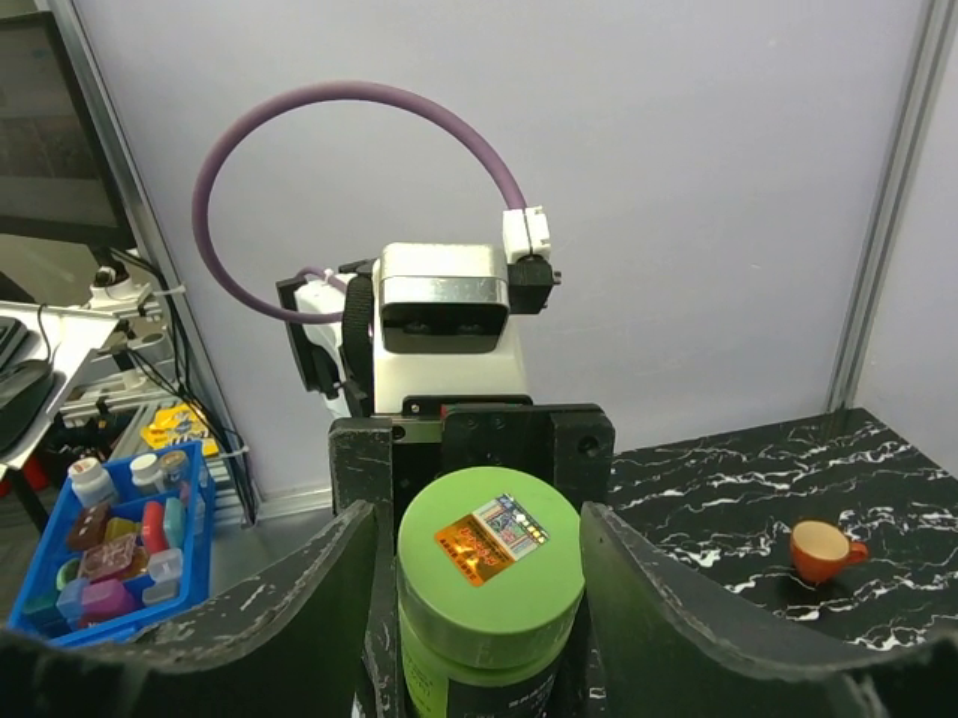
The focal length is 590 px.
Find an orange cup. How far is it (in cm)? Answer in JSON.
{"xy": [824, 549], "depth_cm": 64.3}
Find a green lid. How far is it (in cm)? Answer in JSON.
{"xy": [494, 606], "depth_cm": 13.2}
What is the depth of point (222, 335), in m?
0.768
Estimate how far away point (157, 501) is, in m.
0.728
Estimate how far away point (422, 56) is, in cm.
67.0
